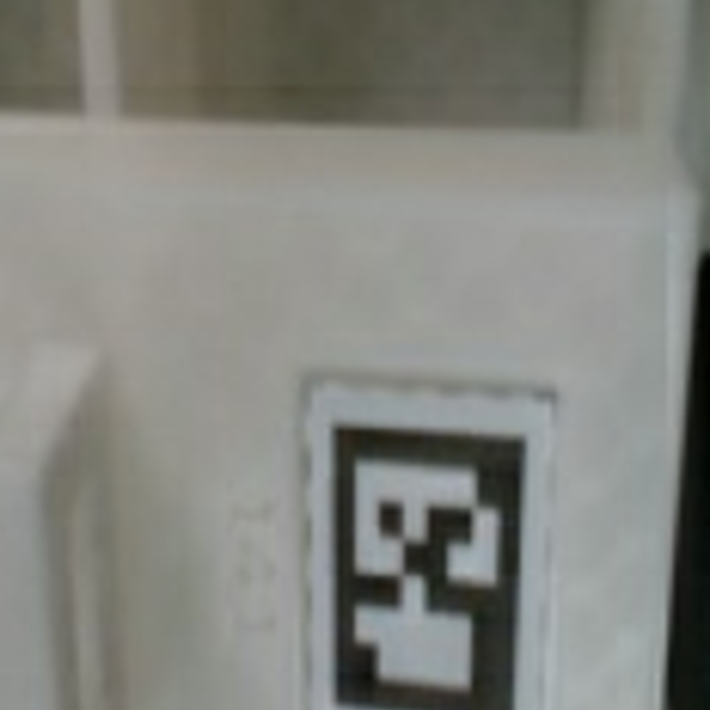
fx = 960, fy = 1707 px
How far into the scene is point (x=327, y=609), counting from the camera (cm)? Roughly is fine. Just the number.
11
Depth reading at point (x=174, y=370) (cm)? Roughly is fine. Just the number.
10
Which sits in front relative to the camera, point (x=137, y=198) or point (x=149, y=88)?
point (x=137, y=198)
